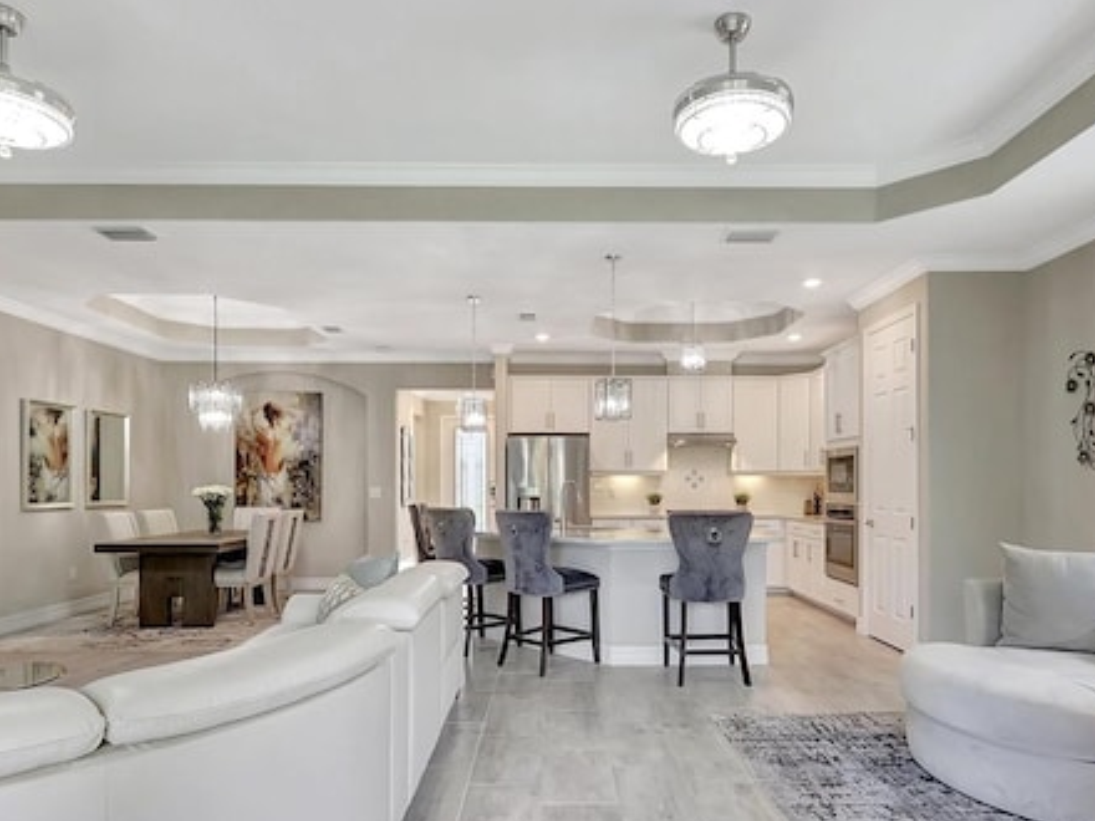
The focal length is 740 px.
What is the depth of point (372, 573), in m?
3.47
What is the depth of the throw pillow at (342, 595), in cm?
326.8
